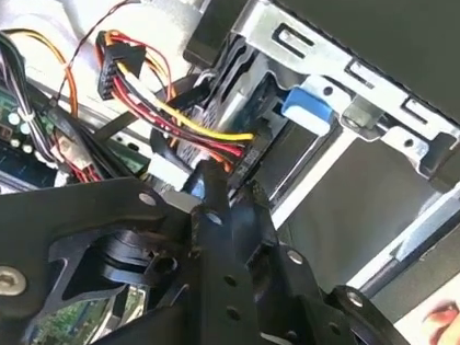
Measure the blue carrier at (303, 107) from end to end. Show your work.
Real span ≈ 1.7 cm
Edges: (286, 98), (331, 124)
Span in pixels = √((331 - 286)² + (124 - 98)²) = 52 px
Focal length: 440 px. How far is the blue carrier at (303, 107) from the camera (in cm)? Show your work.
Distance from the camera = focal length × real span / span in pixels = 440 × 1.7 / 52 = 14.4 cm
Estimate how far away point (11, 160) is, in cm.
30.4
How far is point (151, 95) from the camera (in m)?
0.162
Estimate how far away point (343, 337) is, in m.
0.089
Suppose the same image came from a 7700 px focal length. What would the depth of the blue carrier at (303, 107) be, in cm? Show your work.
Distance from the camera = focal length × real span / span in pixels = 7700 × 1.7 / 52 = 251.7 cm
